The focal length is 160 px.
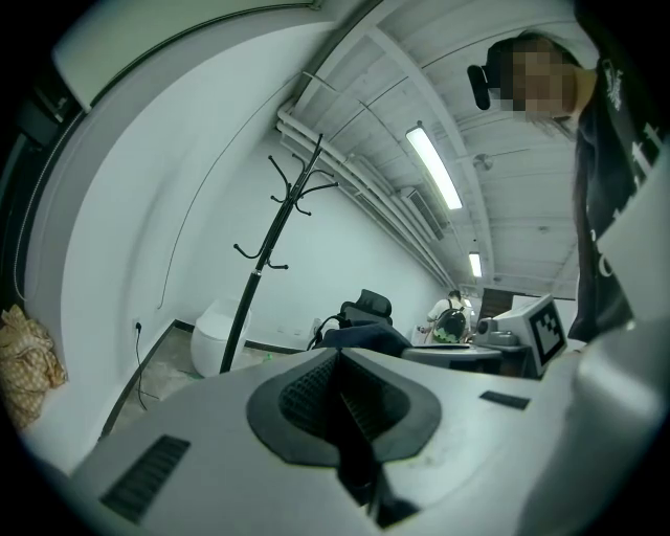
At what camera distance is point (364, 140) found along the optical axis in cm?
180.8

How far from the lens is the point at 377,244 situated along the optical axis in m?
2.96

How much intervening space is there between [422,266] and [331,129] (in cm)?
374.6

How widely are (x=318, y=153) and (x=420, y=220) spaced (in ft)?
7.96

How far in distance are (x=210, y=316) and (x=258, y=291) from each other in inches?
27.96

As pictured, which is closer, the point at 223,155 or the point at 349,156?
the point at 223,155

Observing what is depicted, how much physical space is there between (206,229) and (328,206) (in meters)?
1.69

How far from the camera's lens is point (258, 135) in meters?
1.44

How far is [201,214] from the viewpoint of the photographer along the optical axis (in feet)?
3.87

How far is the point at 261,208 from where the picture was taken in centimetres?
182.5

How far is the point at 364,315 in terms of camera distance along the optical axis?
1.31m

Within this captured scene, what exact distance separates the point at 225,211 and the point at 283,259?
0.93 metres

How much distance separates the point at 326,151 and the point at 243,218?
140.5cm

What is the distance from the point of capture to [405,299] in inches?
140.71

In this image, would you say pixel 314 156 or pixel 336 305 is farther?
pixel 336 305

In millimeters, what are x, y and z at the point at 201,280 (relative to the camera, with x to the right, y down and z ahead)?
(-1545, 134, 1480)

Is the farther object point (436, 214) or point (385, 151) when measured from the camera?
point (436, 214)

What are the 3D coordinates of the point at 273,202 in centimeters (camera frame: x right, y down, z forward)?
(-82.7, -86.5, 190.4)

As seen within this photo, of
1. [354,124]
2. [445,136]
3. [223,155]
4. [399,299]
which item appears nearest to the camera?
[223,155]

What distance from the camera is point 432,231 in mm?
2785

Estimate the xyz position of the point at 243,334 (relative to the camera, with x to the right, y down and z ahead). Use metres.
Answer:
(-0.812, 0.576, 1.200)

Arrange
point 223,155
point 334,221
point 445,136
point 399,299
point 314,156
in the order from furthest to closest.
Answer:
point 399,299 > point 334,221 > point 445,136 > point 223,155 > point 314,156

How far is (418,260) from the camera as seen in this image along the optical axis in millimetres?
3772
